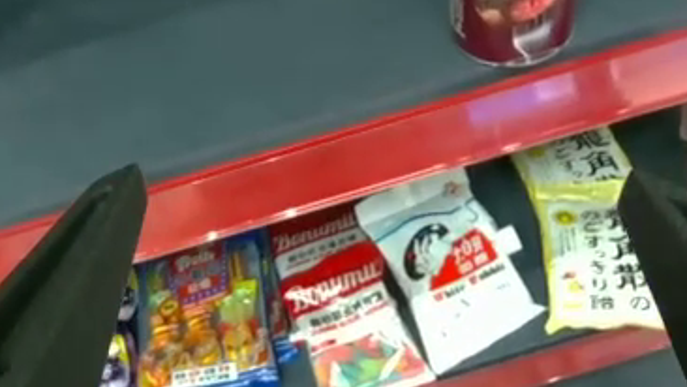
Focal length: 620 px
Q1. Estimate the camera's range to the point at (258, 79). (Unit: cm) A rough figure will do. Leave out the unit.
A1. 36

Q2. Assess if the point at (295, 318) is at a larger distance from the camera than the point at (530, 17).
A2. Yes.

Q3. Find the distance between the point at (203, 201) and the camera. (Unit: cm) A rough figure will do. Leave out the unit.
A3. 33

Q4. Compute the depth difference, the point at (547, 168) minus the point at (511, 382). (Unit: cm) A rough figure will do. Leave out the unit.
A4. 10

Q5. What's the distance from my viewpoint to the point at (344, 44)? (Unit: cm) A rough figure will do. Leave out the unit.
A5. 37

